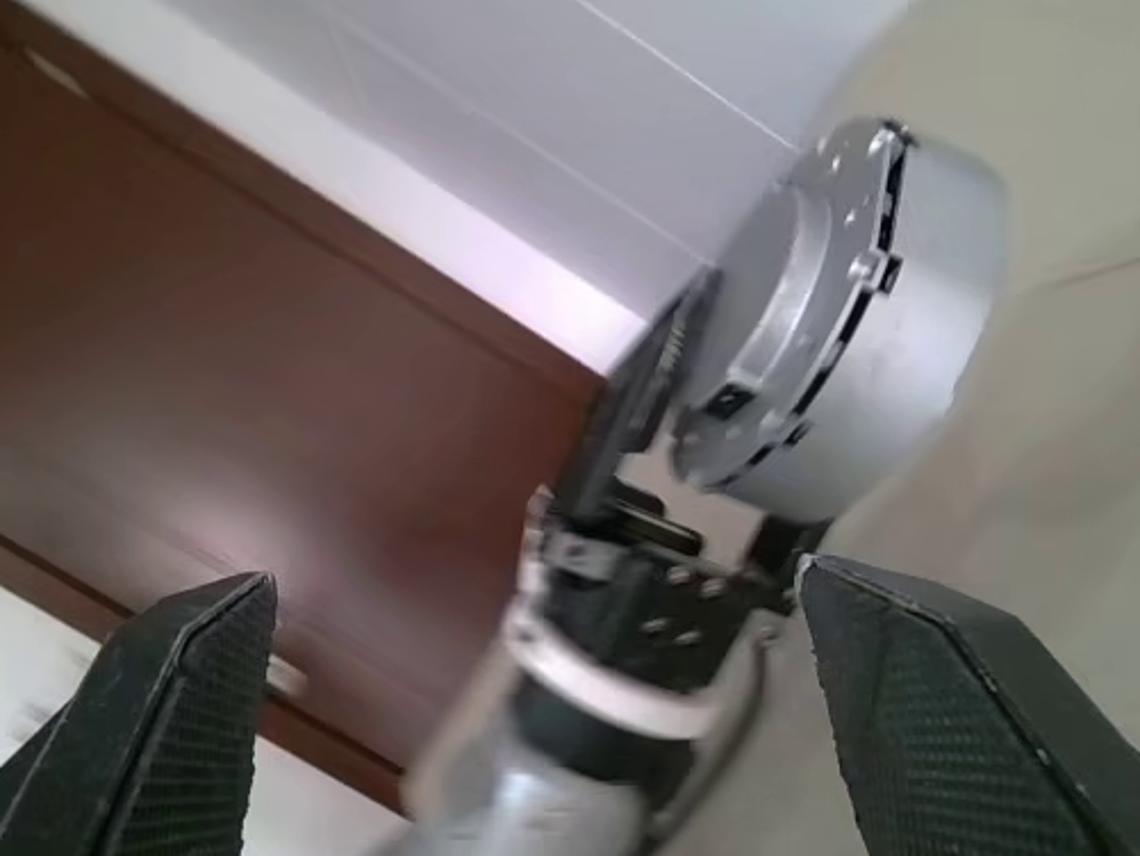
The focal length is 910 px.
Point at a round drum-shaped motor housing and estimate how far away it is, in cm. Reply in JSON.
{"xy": [863, 272], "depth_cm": 16.6}
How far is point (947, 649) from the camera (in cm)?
7.4
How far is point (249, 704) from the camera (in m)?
0.094
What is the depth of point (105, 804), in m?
0.062
